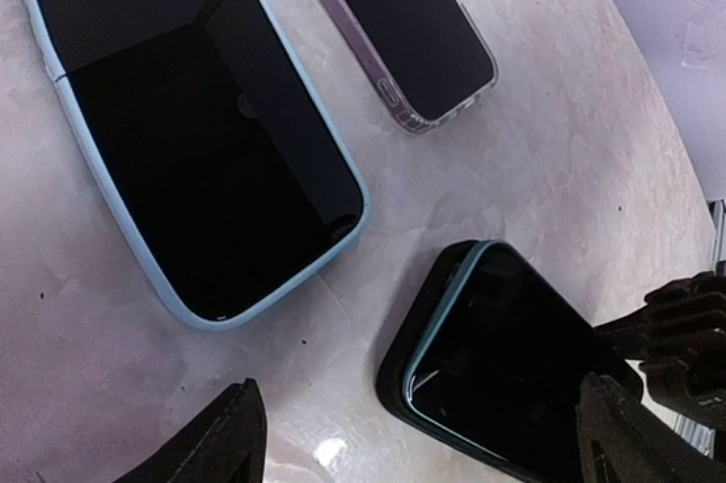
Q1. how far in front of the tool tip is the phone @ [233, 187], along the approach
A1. 4.9 centimeters

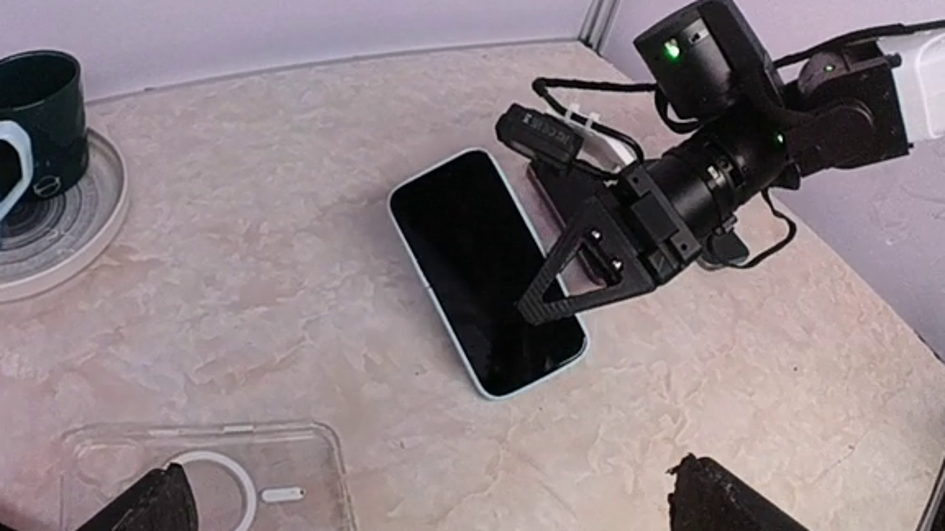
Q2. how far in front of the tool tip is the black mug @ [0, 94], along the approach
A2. 30.4 centimeters

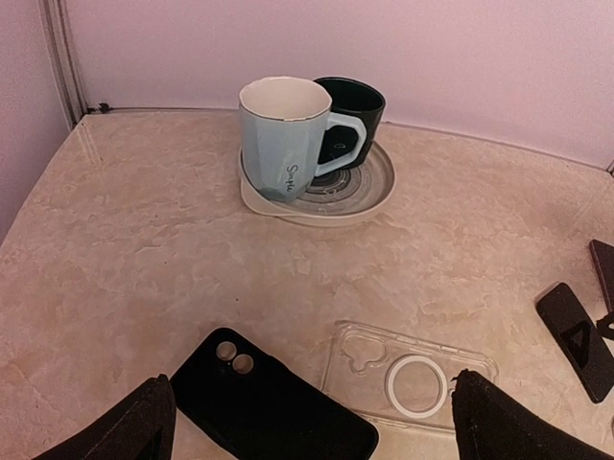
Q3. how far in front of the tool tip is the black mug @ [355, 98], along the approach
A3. 36.4 centimeters

